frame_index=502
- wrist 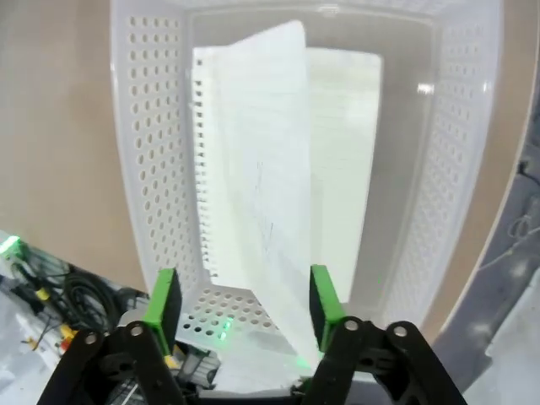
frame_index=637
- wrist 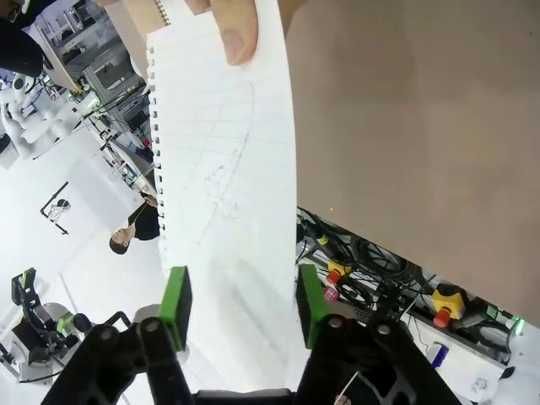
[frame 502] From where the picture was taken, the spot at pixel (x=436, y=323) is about 27.0 cm away.
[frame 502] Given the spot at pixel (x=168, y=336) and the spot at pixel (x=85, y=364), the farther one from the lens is the spot at pixel (x=168, y=336).
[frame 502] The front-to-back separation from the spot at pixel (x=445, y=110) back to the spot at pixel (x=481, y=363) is 124.1 cm.
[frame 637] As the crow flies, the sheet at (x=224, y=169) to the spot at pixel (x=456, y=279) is 41.8 cm.
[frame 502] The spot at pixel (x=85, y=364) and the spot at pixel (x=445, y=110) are 22.3 cm apart.
